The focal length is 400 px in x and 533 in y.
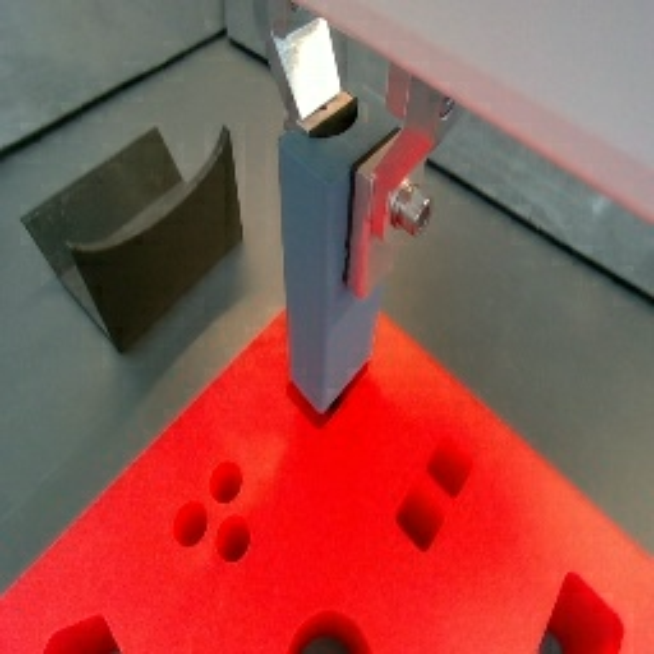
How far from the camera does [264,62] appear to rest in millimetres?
473

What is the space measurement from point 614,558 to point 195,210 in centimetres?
27.6

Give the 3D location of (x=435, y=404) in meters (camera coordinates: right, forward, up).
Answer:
(0.060, 0.207, -0.029)

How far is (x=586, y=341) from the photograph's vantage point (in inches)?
11.45

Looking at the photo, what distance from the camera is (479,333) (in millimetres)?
292

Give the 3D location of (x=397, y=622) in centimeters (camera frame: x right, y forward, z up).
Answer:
(3.1, 16.0, -8.8)

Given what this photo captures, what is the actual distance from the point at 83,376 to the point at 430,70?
0.898 ft

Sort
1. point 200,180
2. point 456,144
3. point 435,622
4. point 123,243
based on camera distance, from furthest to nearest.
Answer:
point 456,144 > point 200,180 > point 123,243 > point 435,622

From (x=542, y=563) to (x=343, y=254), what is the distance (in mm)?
134

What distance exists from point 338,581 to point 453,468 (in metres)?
0.075

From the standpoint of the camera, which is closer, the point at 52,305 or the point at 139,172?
the point at 52,305

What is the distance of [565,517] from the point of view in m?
0.181

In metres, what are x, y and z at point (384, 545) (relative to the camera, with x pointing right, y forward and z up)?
(0.028, 0.173, -0.070)

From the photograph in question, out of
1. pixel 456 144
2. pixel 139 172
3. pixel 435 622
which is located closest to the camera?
pixel 435 622

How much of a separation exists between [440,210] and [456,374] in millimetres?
131

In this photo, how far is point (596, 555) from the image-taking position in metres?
0.173

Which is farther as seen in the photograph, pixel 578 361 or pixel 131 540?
pixel 578 361

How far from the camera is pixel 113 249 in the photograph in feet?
0.781

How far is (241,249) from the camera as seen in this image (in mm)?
328

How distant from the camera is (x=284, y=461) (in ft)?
0.627

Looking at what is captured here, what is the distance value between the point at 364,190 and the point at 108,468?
209mm

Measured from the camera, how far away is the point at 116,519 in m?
0.176

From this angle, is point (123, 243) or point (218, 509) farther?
point (123, 243)
